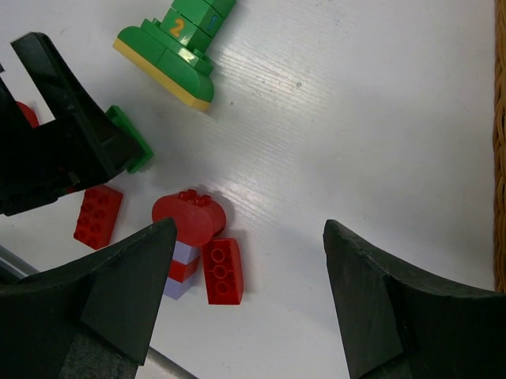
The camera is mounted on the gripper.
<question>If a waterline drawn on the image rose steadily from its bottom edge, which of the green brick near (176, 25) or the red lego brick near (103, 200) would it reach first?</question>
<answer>The red lego brick.</answer>
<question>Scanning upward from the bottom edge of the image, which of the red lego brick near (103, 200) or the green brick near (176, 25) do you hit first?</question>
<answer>The red lego brick.</answer>
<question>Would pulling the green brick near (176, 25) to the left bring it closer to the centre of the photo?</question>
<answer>No.</answer>
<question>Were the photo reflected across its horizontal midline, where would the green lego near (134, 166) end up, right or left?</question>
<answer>Left.</answer>
